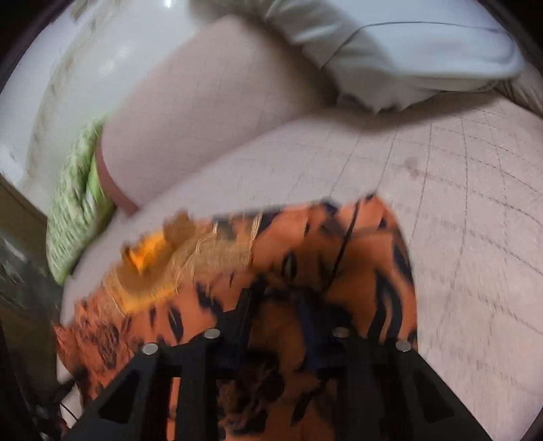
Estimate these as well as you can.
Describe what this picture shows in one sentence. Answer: A dark two-fingered gripper is at a piece of orange fabric with a dark pattern, lying on a pale quilted surface with cushions behind it.
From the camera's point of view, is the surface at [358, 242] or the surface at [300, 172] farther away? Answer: the surface at [300, 172]
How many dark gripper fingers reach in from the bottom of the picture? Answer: Two gripper fingers reach in from the bottom.
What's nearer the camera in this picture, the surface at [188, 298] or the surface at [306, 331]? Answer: the surface at [306, 331]
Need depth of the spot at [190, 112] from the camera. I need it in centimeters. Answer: 24.7cm
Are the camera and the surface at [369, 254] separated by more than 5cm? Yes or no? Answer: yes
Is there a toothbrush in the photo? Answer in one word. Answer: No
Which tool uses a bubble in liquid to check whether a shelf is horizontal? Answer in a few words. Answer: A spirit level
